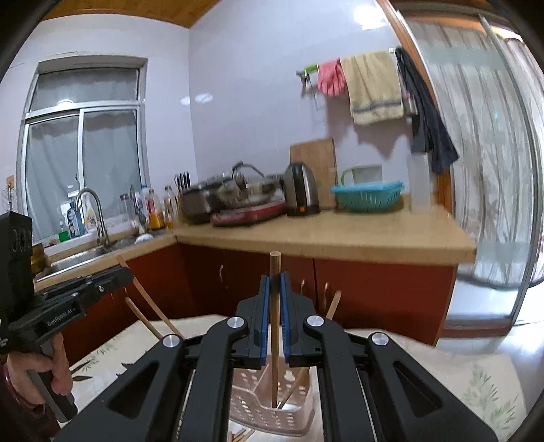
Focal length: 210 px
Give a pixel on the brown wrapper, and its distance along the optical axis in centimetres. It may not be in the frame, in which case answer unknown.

unknown

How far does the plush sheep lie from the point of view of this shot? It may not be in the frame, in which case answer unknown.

unknown

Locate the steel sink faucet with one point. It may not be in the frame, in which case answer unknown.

x=102, y=225

